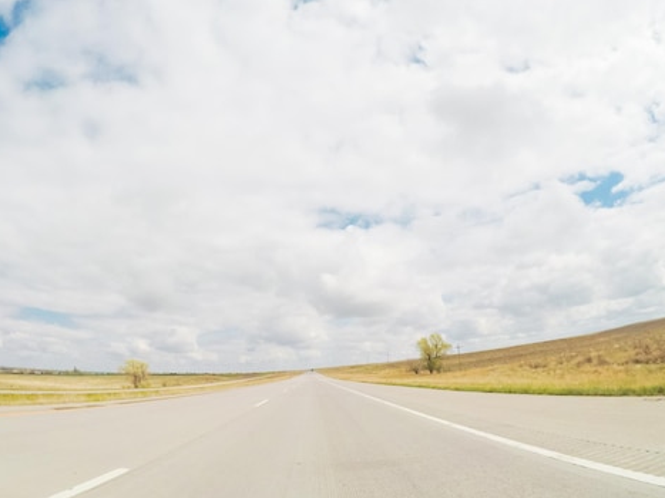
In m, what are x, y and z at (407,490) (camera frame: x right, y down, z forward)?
(0.73, 2.40, 4.67)

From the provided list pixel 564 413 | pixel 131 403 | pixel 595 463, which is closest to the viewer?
pixel 595 463

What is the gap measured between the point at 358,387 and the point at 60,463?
34234 millimetres

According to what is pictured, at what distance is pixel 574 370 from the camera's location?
127ft

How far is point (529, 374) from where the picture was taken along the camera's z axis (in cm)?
4029

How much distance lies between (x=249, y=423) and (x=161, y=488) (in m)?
7.56

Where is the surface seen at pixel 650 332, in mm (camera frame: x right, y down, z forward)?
(46324, 12331, 72088)

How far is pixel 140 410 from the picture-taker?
17.0 metres

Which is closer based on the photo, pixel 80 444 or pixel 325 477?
pixel 325 477

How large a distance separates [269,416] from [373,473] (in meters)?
9.42

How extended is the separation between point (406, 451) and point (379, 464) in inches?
40.5

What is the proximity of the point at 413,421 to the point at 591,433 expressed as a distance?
4.34 metres

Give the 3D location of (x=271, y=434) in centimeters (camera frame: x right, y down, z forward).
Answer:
(-134, 401, 987)

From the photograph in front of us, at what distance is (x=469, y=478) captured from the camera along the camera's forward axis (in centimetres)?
503

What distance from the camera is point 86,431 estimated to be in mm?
9893

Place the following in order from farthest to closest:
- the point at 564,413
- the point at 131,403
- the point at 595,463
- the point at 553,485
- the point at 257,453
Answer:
the point at 131,403 → the point at 564,413 → the point at 257,453 → the point at 595,463 → the point at 553,485

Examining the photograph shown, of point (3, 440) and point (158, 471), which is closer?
point (158, 471)

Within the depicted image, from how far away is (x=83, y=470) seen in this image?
5725 mm

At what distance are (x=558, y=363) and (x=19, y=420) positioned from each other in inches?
1982

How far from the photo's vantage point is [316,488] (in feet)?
16.1

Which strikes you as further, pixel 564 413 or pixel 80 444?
pixel 564 413

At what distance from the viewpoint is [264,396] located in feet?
89.3

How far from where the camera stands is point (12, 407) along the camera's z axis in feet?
55.8
